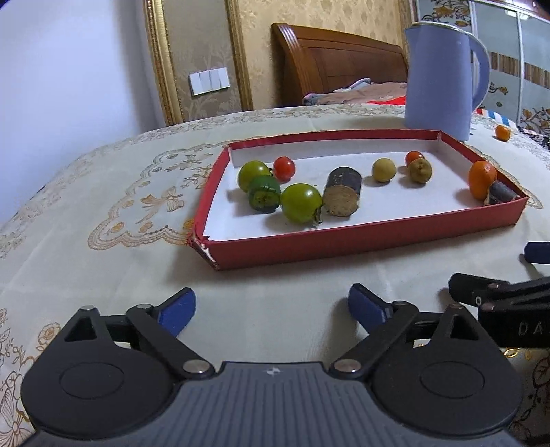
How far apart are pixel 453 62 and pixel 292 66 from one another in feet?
3.058

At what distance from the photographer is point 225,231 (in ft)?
0.730

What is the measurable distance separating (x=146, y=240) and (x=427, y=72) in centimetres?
51.7

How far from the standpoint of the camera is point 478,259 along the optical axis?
158 mm

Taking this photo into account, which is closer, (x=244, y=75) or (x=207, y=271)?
(x=207, y=271)

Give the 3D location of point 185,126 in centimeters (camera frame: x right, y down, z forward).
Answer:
(-22.5, -26.1, 59.8)

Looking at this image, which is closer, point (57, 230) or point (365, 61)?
point (57, 230)

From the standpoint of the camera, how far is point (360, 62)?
1.426 m

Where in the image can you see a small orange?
[502, 132]

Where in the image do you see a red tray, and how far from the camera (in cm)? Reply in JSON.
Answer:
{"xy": [360, 241], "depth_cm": 17.0}

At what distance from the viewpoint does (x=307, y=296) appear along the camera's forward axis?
15.9cm

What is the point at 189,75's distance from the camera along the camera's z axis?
2.657ft

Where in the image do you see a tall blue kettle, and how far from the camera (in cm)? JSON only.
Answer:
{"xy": [439, 76], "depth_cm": 33.2}

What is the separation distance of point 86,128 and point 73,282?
2.615 ft

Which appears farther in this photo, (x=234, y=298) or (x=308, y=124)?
(x=308, y=124)

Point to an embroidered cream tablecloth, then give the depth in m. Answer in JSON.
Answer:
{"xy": [103, 206], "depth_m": 0.302}

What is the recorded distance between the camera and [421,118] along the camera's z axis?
1.314 ft

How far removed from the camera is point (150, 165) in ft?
1.311

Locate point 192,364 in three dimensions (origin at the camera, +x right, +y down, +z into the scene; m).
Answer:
(-0.022, 0.037, 0.061)

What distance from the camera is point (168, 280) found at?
7.17 inches

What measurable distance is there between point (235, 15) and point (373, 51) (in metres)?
1.270
